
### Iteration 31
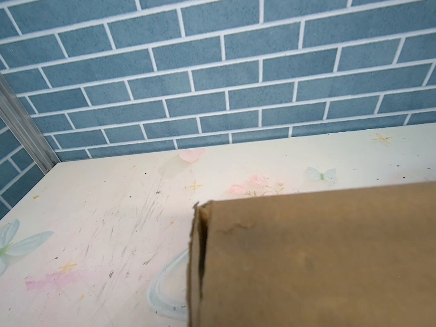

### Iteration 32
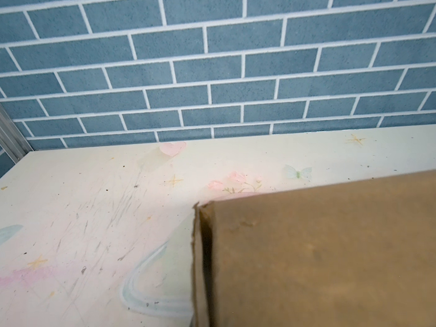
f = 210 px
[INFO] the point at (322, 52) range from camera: 380 mm
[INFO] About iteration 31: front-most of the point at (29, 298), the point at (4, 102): the point at (29, 298)
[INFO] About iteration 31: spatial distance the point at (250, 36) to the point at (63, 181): 427 mm
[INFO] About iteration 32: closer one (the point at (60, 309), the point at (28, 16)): the point at (60, 309)
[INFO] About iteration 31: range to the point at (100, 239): 277 mm
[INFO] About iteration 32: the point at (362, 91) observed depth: 418 mm
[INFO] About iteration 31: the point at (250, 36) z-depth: 367 mm
